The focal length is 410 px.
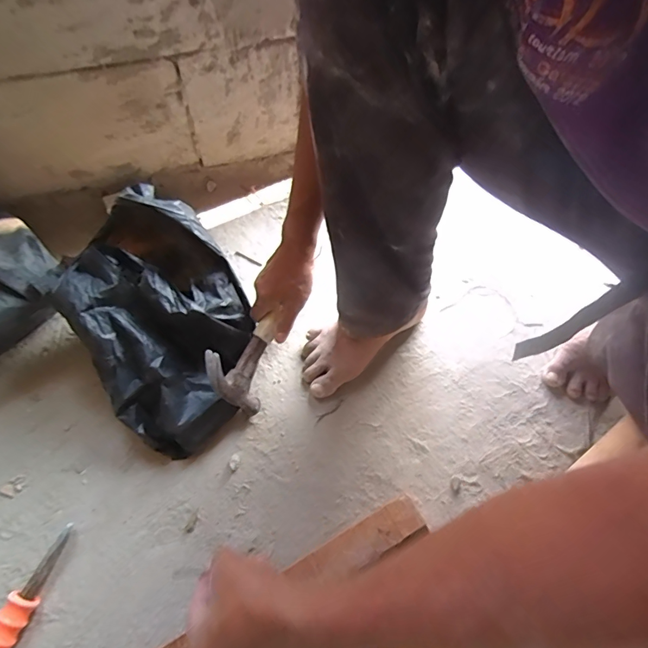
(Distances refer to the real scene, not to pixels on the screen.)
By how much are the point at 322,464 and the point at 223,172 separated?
21.23 inches

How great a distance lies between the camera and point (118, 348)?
502 mm

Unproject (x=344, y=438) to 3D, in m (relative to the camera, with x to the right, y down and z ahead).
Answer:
(0.028, 0.158, 0.562)

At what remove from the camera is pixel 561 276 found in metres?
0.650

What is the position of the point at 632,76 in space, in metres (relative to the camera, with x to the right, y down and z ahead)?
(0.147, -0.118, 0.195)

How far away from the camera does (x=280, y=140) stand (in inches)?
28.96

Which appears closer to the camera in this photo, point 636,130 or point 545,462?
point 636,130

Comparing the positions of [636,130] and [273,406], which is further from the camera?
[273,406]

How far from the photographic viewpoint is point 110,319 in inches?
19.69

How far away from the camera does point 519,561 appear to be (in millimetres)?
228

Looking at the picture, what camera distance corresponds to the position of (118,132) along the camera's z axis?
0.639 meters

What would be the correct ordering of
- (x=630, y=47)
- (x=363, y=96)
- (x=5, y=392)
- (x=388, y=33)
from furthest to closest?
(x=5, y=392) → (x=363, y=96) → (x=388, y=33) → (x=630, y=47)

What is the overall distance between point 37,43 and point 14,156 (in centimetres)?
18.8

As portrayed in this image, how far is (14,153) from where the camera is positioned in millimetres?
617

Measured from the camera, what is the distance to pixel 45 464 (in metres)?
0.525

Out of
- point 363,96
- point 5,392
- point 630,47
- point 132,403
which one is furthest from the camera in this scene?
point 5,392

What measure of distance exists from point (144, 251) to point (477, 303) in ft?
1.722

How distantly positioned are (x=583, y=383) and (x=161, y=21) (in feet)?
2.485

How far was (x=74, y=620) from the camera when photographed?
451 mm

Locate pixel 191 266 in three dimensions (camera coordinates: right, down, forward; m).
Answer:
(-0.209, -0.091, 0.645)

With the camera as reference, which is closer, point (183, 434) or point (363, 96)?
point (363, 96)

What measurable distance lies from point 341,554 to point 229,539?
138mm

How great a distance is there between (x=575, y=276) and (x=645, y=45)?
1.701 feet
